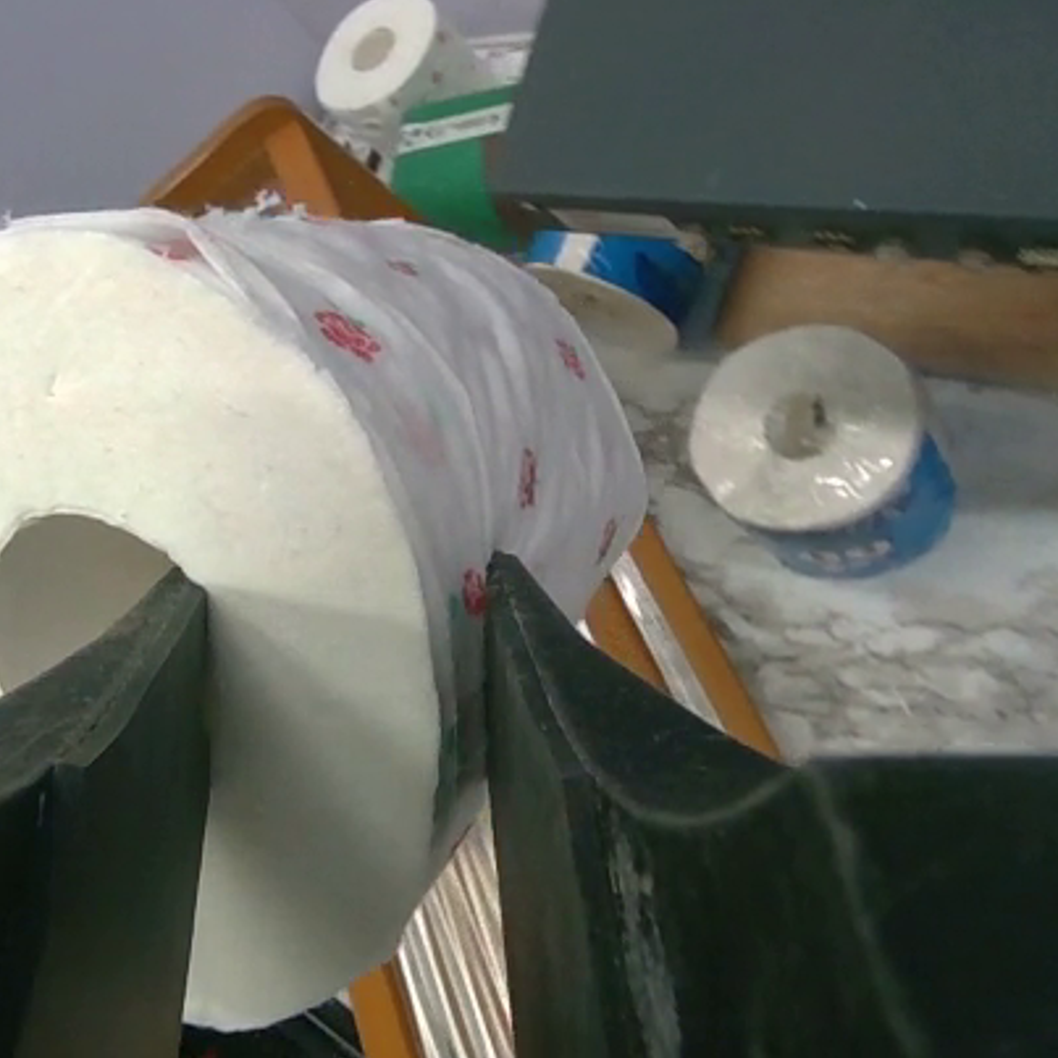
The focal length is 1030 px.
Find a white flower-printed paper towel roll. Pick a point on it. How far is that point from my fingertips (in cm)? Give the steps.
Where the fingertips would meet: at (355, 572), depth ≈ 14.9 cm
White flower-printed paper towel roll: at (395, 56), depth ≈ 75.6 cm
Ahead = object depth − fingertip depth = 75.6 − 14.9 = 60.7 cm
Right of the fingertips ≈ 0.4 cm
Down from the fingertips ≈ -29.9 cm
Total distance = √(ahead² + right² + down²) = √(60.7² + 0.4² + (-29.9)²) = 67.7 cm
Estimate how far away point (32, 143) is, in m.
0.80
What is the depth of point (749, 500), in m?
0.50
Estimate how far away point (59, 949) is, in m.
0.07
